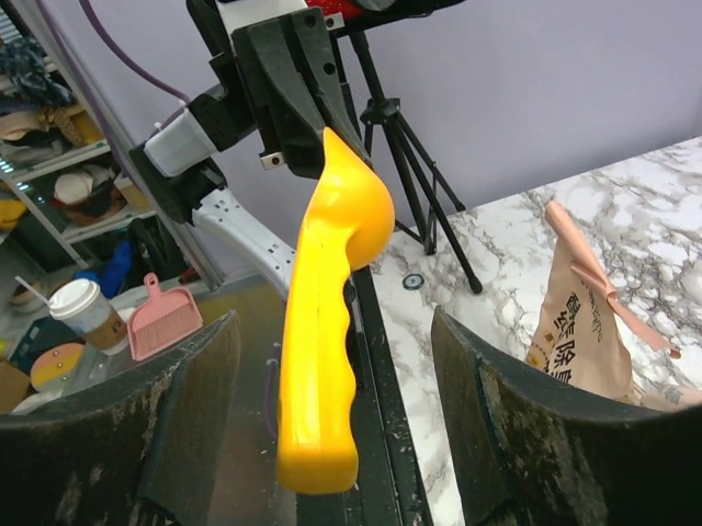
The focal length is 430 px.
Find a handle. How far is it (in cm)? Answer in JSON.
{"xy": [318, 455], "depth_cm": 11.1}
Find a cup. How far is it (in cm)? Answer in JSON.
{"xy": [79, 304], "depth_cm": 76.7}
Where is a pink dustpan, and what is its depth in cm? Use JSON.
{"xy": [169, 317], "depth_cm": 86.4}
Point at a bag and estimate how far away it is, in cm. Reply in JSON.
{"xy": [578, 347], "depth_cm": 34.8}
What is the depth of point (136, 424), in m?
0.076
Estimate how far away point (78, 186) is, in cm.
217.2
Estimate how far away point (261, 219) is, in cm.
88.8
